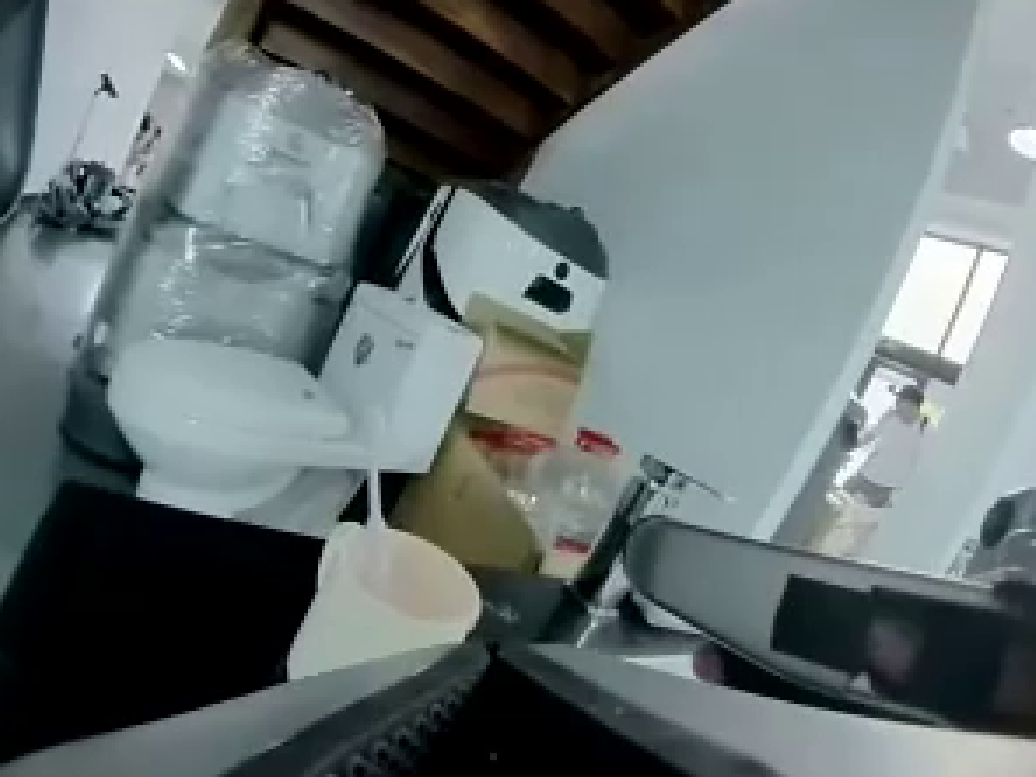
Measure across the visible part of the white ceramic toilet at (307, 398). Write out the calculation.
True size ≈ 70.4 cm
Opposite edges: (130, 443), (477, 356)
Size in the image = √((477 − 130)² + (443 − 356)²) = 358 px
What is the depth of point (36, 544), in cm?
26.6
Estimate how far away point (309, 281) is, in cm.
130.5
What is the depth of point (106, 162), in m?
4.329
